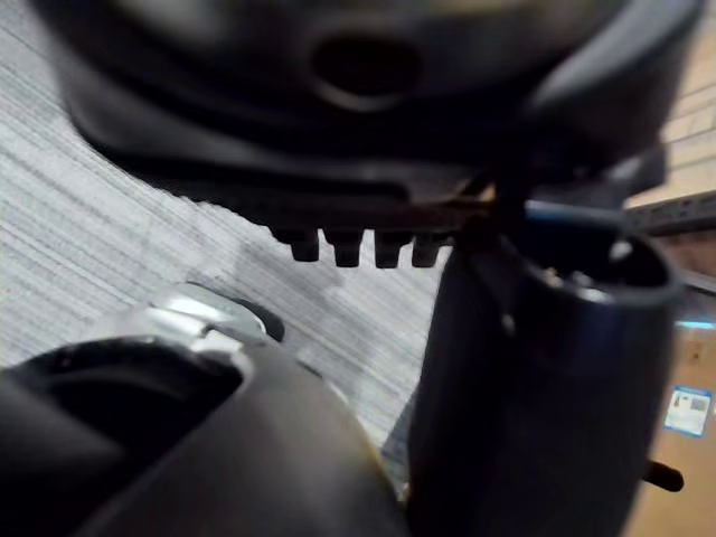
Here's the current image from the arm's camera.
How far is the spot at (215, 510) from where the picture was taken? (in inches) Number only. 1.8
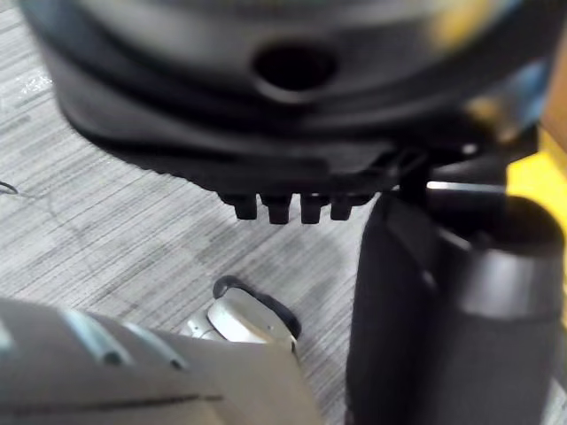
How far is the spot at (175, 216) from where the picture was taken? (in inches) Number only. 21.7
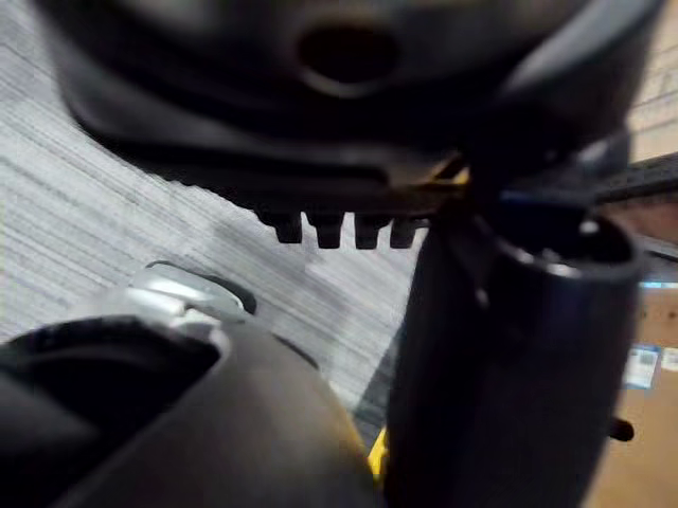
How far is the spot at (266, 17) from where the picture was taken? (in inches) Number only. 1.5
